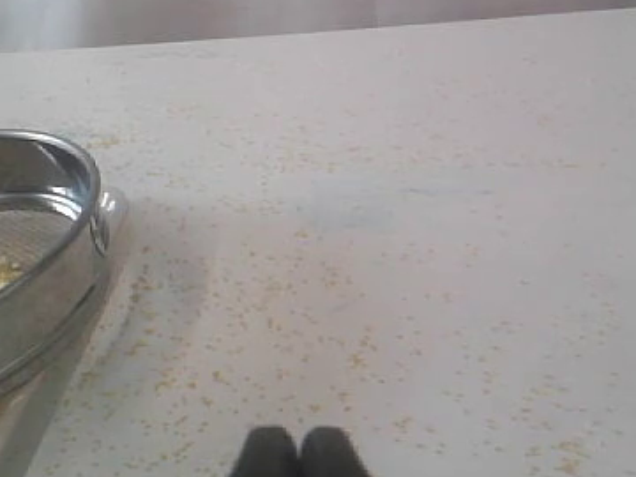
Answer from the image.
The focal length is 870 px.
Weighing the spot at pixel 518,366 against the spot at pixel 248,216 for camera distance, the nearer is the spot at pixel 518,366.
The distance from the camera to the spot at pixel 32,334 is 36.6 centimetres.
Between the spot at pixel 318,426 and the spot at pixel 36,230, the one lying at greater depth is the spot at pixel 36,230.
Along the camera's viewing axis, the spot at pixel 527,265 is 42.2 centimetres out.
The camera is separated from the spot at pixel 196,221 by 48.9 centimetres.
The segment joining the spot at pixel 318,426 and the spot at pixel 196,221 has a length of 18.0 centimetres.
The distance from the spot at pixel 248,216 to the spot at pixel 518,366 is 18.7 centimetres.
